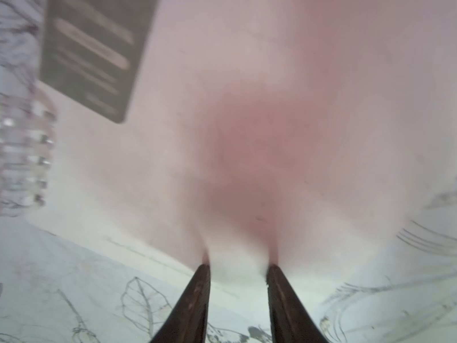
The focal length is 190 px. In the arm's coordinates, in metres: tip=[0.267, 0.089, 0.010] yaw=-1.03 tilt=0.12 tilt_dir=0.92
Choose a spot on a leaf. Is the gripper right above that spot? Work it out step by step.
Leaf: at (145, 305)
Where the gripper would land: (240, 276)
Error right in the picture: about -0.056 m
Error up in the picture: about -0.029 m
Picture right, in the arm's axes = (cos(yaw), sin(yaw)) = (cos(-1.03), sin(-1.03)) = (0.515, -0.857)
Picture up, in the arm's axes = (-sin(yaw), cos(yaw)) = (0.857, 0.515)
Move = error right * picture right + error up * picture up = -0.056 * (0.515, -0.857) + (-0.029) * (0.857, 0.515) = (-0.054, 0.033) m
Target = tip + move = (0.267, 0.089) + (-0.054, 0.033) = (0.213, 0.122) m
Distance to move = sqrt((-0.054)^2 + 0.033^2) = 0.063 m
Lined up (within 0.02 m)? 0.063 >= 0.02, so no
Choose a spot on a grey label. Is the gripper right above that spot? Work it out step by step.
Grey label: at (96, 33)
Where the gripper would land: (240, 276)
Error right in the picture: about -0.045 m
Error up in the picture: about 0.096 m
Picture right, in the arm's axes = (cos(yaw), sin(yaw)) = (cos(-1.03), sin(-1.03)) = (0.515, -0.857)
Picture up, in the arm's axes = (-sin(yaw), cos(yaw)) = (0.857, 0.515)
Move = error right * picture right + error up * picture up = -0.045 * (0.515, -0.857) + 0.096 * (0.857, 0.515) = (0.059, 0.088) m
Target = tip + move = (0.267, 0.089) + (0.059, 0.088) = (0.326, 0.177) m
Distance to move = sqrt(0.059^2 + 0.088^2) = 0.106 m
Lined up (within 0.02 m)? 0.106 >= 0.02, so no
